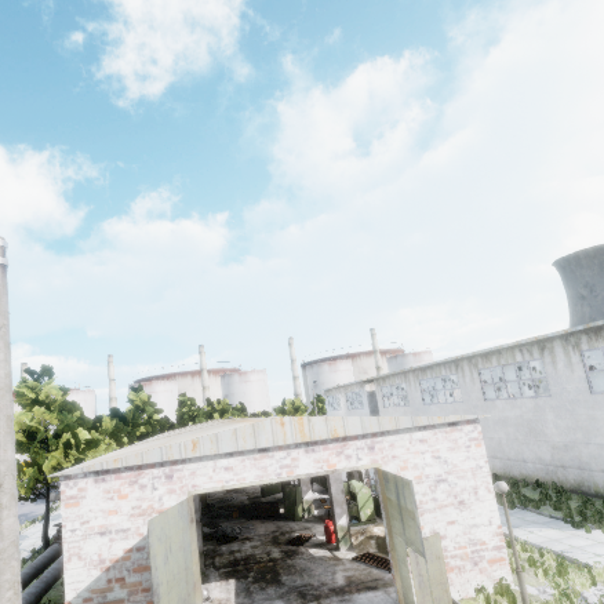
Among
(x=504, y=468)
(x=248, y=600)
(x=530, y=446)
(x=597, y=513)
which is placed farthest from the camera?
(x=504, y=468)

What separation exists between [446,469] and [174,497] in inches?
322

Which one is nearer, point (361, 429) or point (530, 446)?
point (361, 429)

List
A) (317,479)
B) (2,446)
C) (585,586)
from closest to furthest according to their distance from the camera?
1. (2,446)
2. (585,586)
3. (317,479)

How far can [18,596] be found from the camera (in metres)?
5.02

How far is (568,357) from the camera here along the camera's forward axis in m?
23.4

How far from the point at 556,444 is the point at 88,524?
23319 millimetres

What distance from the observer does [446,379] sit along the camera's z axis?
4843 centimetres

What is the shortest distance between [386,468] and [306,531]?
9890mm

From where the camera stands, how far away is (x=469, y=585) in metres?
12.9

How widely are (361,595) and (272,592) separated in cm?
297

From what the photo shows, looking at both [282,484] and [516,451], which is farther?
[282,484]

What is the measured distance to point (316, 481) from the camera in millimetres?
33157

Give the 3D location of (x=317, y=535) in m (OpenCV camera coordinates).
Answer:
(0.64, 10.92, 19.85)

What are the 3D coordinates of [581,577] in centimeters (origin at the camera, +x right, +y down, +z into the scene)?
(769, 777, 1273)

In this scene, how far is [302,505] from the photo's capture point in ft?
76.9

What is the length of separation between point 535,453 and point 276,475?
1944 cm

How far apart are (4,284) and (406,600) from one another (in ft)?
40.6

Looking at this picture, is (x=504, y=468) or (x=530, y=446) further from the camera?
(x=504, y=468)

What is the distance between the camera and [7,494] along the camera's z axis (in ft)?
17.1

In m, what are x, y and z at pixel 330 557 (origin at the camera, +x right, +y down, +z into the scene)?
(1.03, 10.12, 16.82)

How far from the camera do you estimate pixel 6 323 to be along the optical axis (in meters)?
5.84

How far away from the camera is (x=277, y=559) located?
1715 centimetres
